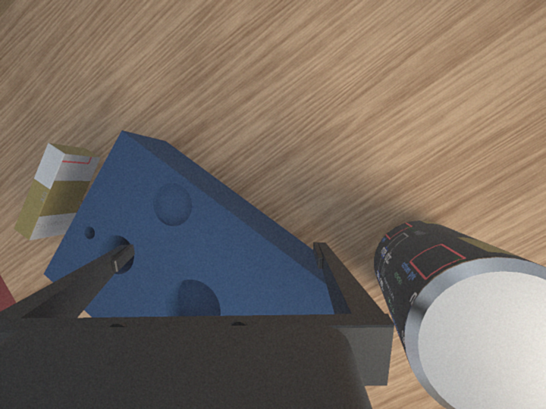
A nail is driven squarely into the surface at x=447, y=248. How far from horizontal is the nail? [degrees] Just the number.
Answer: 0
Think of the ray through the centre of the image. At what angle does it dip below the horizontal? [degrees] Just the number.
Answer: 77
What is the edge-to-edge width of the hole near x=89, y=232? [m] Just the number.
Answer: 0.010
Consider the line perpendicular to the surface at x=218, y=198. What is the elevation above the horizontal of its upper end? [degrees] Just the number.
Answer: 1
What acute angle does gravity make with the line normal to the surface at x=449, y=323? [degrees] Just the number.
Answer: 0
